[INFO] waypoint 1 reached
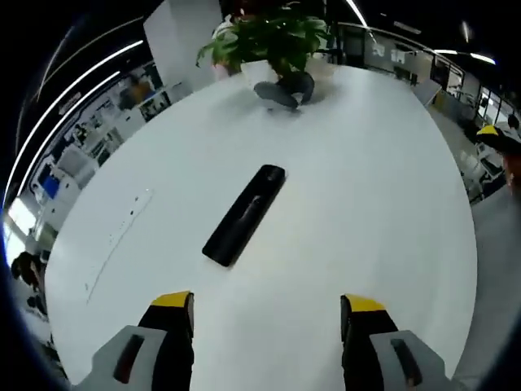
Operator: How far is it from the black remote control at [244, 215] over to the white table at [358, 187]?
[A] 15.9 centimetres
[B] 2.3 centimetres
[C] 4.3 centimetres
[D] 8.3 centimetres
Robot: [A] 15.9 centimetres
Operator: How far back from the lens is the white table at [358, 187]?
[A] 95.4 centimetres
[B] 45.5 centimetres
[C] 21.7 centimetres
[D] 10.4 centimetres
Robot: [C] 21.7 centimetres
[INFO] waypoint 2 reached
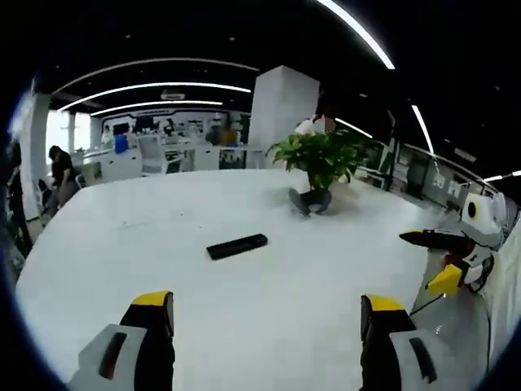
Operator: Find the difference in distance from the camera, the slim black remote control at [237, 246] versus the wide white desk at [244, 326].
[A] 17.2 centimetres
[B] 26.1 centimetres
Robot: [A] 17.2 centimetres
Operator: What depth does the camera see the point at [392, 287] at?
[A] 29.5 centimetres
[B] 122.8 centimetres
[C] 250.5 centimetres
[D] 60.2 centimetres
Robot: [A] 29.5 centimetres
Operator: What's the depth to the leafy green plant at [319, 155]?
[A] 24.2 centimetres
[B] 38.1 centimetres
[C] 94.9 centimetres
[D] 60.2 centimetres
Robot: [D] 60.2 centimetres
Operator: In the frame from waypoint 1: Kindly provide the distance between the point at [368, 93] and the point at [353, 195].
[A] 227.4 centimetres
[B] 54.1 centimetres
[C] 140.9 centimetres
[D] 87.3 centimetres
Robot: [B] 54.1 centimetres
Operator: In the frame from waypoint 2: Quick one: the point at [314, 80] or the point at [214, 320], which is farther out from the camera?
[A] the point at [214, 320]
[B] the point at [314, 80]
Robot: [B] the point at [314, 80]
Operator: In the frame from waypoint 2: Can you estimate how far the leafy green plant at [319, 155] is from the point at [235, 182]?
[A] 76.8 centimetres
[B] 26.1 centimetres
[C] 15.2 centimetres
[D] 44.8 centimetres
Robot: [D] 44.8 centimetres
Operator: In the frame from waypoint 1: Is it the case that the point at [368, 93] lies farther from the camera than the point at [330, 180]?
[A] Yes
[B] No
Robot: [A] Yes
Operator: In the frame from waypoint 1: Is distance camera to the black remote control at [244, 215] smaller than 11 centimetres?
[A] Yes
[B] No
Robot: [B] No
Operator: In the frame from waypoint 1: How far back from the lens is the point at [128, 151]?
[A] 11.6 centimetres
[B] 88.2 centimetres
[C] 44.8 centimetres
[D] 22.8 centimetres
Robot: [C] 44.8 centimetres
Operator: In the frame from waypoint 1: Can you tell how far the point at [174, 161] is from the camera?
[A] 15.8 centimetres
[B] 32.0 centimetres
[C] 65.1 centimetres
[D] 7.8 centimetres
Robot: [B] 32.0 centimetres
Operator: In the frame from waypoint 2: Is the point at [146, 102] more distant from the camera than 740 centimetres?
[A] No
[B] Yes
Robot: [A] No
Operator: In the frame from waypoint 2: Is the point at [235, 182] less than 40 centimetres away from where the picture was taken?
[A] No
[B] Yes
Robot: [A] No
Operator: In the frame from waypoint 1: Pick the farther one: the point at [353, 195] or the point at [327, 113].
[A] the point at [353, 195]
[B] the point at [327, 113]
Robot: [B] the point at [327, 113]
